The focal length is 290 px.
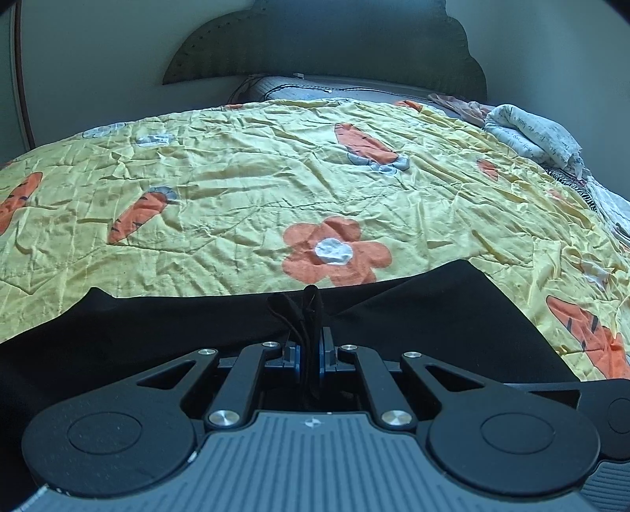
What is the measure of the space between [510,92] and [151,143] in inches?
91.12

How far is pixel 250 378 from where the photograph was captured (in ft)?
0.257

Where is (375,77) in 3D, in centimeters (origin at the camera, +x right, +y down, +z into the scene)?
(34.8, -101.2, 133.7)

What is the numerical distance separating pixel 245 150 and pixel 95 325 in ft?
1.035

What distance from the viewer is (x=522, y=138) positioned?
752mm

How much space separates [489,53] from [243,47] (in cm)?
175.4

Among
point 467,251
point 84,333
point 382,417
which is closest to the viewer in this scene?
point 382,417

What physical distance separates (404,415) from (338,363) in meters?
0.044

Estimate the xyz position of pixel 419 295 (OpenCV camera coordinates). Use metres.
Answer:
(0.082, 0.023, 0.211)

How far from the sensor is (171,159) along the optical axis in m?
0.369

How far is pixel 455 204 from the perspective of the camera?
351 millimetres

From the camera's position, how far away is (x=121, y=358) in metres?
0.150

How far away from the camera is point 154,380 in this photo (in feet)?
0.244

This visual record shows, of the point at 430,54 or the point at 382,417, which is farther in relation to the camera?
the point at 430,54

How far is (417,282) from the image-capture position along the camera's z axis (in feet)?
0.722

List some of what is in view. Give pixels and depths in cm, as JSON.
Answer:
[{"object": "crumpled yellow quilt", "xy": [244, 166], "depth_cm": 35.0}]

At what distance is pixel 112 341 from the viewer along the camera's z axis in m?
0.156

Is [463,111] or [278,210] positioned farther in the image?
[463,111]
